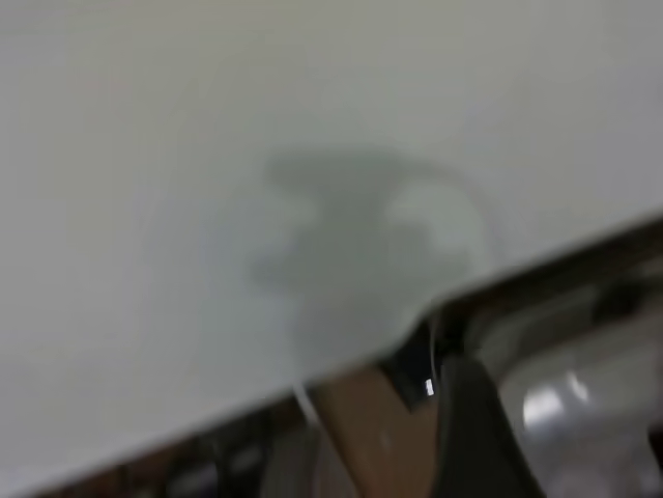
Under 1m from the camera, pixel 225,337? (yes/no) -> yes
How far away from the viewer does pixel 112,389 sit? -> It's about 0.514m away.
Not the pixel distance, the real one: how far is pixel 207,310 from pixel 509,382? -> That's roughly 0.238m.
